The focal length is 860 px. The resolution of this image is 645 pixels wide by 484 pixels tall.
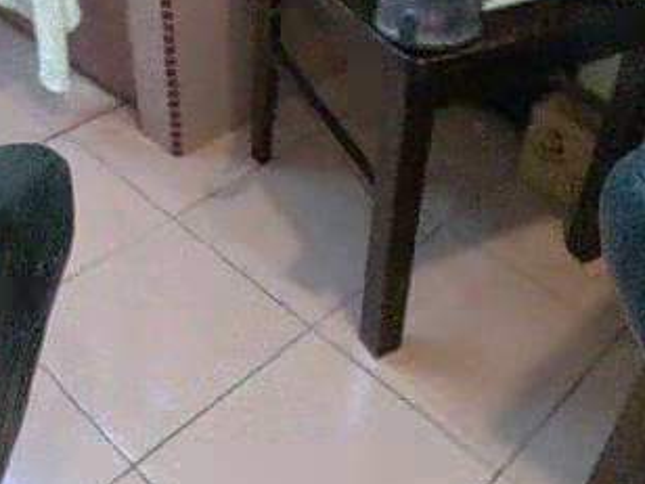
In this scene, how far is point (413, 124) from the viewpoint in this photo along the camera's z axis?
0.824m

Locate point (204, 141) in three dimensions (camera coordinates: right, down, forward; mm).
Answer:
(-174, -149, 1252)

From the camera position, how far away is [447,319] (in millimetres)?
1079

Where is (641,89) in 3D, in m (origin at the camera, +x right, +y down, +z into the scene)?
(0.381, -0.183, 1.019)

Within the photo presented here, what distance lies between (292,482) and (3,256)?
34.35 inches

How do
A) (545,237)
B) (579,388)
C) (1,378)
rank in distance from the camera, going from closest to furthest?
(1,378)
(579,388)
(545,237)

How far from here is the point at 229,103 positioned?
4.088 feet

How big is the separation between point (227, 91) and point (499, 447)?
0.609 meters

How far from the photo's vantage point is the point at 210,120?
1.237 metres

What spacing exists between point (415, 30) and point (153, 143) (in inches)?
23.07

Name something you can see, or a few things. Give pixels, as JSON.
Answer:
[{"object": "small dark wooden stool", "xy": [449, 91]}]

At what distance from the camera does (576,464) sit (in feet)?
3.144

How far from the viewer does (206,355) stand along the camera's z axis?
1005 mm

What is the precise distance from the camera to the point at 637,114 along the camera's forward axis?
104.8 cm

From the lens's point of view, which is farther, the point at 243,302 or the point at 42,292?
the point at 243,302

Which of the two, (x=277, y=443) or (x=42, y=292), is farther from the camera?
(x=277, y=443)

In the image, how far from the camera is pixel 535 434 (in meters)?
0.977

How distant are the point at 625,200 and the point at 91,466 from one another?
0.887 metres
